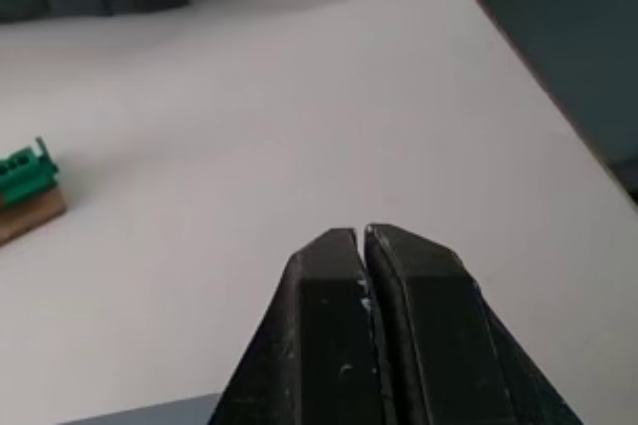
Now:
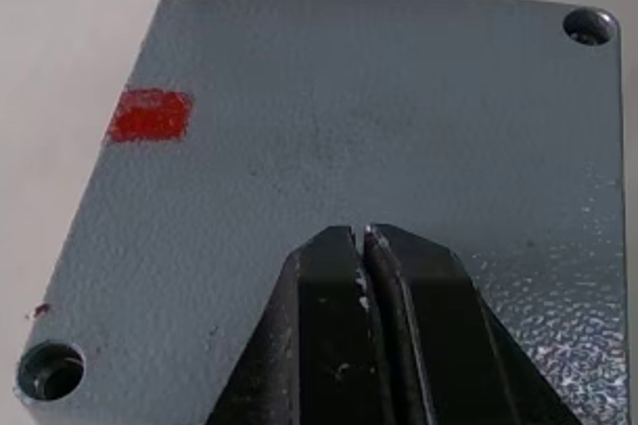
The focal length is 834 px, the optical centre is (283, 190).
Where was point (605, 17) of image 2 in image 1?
hidden
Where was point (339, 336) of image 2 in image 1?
on the gripper
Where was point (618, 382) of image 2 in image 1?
out of view
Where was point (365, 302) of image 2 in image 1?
on the gripper
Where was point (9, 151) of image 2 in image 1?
out of view
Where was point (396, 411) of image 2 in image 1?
on the gripper
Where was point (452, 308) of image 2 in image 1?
on the gripper
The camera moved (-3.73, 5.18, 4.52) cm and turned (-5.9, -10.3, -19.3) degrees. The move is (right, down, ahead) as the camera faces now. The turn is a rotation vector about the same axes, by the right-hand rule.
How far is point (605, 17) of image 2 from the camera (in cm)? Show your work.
Match in image 1: hidden, so can't triangulate
Depth: about 13.1 cm
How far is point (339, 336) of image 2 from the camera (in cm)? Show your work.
Match in image 1: it moves with the camera, so can't triangulate
Depth: about 7.3 cm
